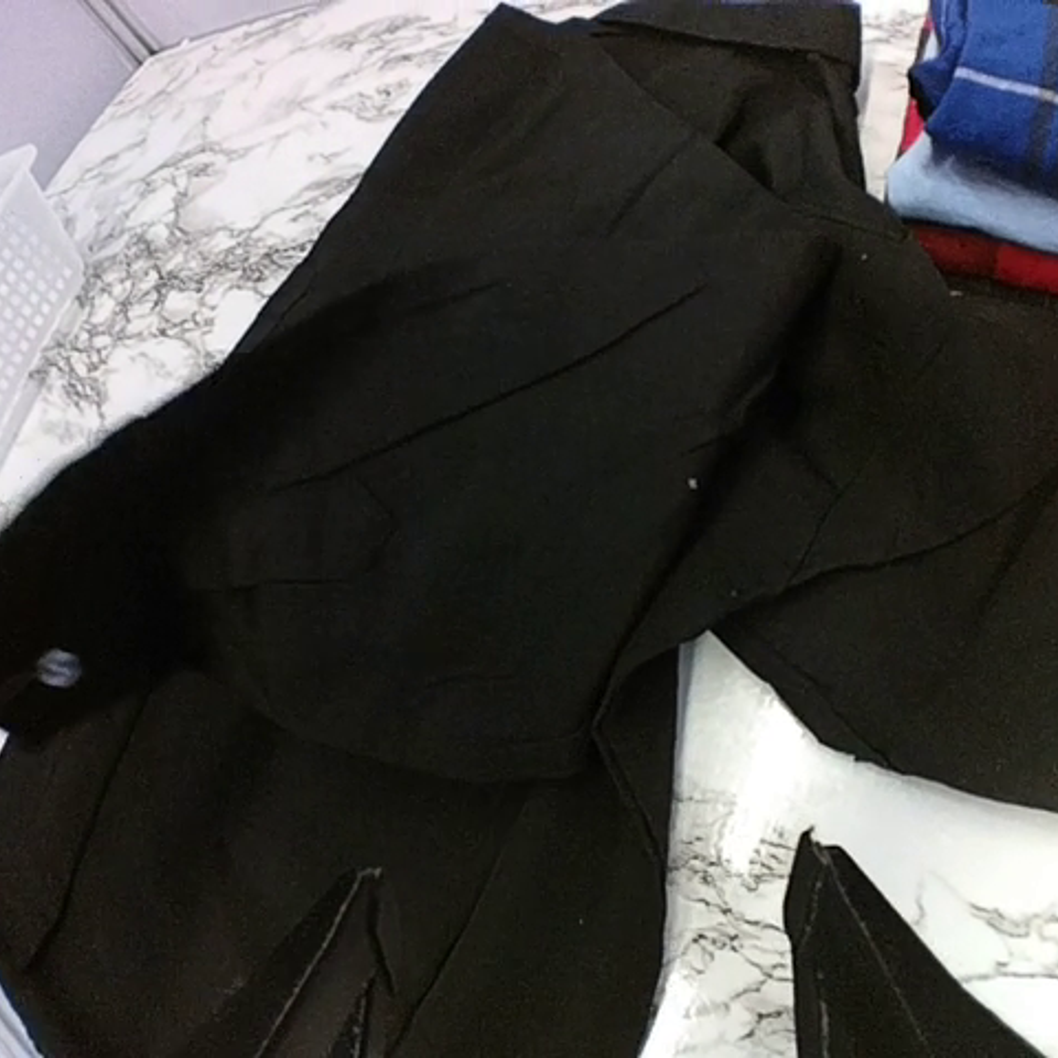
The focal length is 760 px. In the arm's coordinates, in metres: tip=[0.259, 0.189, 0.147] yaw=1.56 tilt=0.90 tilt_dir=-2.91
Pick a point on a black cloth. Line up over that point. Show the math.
Black cloth: pixel (523, 534)
Spot straight below the gripper: (702, 864)
Gap right in the image ≈ -0.045 m
Gap up in the image ≈ 0.100 m
Image right, in the arm's axes = (cos(yaw), sin(yaw)) = (cos(1.56), sin(1.56)) = (0.011, 1.000)
Image up, in the arm's axes = (-sin(yaw), cos(yaw)) = (-1.000, 0.011)
Move = gap right × image right + gap up × image up = -0.045 × (0.011, 1.000) + 0.100 × (-1.000, 0.011) = (-0.100, -0.044) m
Goal = tip + move = (0.259, 0.189) + (-0.100, -0.044) = (0.159, 0.145) m
Length of the move = √((-0.100)² + (-0.044)²) = 0.109 m
Lined up already (within 0.02 m)? 0.109 ≥ 0.02, so no
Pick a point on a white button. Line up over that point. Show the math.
White button: pixel (51, 671)
Spot straight below the gripper: (702, 864)
Gap right in the image ≈ -0.163 m
Gap up in the image ≈ 0.044 m
Image right, in the arm's axes = (cos(yaw), sin(yaw)) = (cos(1.56), sin(1.56)) = (0.011, 1.000)
Image up, in the arm's axes = (-sin(yaw), cos(yaw)) = (-1.000, 0.011)
Move = gap right × image right + gap up × image up = -0.163 × (0.011, 1.000) + 0.044 × (-1.000, 0.011) = (-0.046, -0.163) m
Goal = tip + move = (0.259, 0.189) + (-0.046, -0.163) = (0.213, 0.026) m
Length of the move = √((-0.046)² + (-0.163)²) = 0.169 m
Lined up already (within 0.02 m)? 0.169 ≥ 0.02, so no
